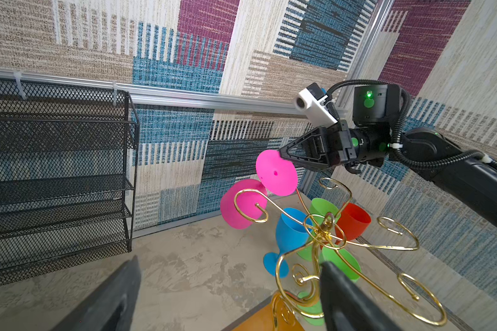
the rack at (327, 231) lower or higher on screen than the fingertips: higher
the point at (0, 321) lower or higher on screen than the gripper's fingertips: lower
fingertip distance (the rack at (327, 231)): 243 mm
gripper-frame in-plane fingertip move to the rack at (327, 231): 137 mm right; 133 mm down
